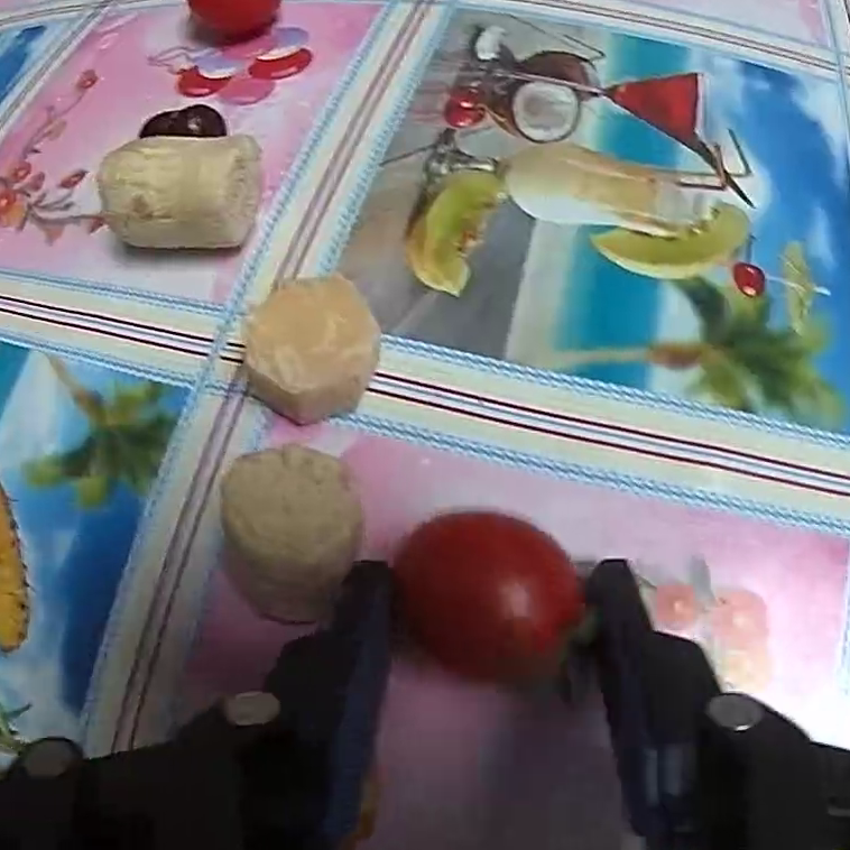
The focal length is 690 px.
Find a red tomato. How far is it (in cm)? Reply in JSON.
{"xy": [491, 597], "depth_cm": 10.5}
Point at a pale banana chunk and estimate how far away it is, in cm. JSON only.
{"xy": [289, 532], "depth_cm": 10.9}
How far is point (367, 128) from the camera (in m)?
0.176
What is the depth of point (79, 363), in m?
0.151
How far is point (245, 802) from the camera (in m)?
0.064
